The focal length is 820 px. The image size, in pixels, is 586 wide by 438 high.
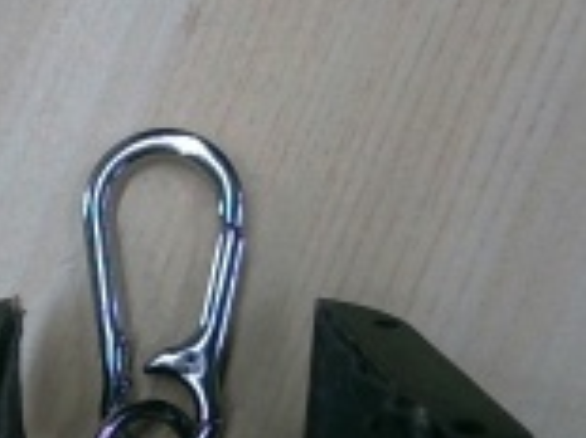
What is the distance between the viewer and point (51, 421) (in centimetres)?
11.0

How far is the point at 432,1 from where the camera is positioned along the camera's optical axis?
124 millimetres

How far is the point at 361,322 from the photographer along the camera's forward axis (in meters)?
0.091

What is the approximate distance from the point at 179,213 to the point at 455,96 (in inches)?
1.61

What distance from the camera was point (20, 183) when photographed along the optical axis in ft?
0.373

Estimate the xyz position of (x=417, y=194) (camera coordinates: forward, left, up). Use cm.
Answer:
(12.0, -1.6, 0.3)

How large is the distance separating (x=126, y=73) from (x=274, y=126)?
0.073ft

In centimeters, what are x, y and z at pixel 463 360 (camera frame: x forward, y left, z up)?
(11.8, -2.2, -2.0)

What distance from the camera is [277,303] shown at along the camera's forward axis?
11.6 cm

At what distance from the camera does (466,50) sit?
124 mm

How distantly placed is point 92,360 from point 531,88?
71 millimetres

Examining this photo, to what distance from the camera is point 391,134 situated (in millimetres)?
121

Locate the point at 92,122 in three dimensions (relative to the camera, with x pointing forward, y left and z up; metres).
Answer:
(0.116, 0.029, 0.014)

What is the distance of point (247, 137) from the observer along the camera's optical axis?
0.389 ft

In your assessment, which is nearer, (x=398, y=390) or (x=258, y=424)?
(x=398, y=390)

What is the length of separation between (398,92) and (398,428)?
2.32 inches

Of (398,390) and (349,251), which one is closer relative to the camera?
(398,390)

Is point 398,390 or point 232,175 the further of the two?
point 232,175

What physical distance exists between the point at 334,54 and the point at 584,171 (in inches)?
1.46

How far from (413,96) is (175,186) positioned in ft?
0.114

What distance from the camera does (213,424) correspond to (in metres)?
0.110
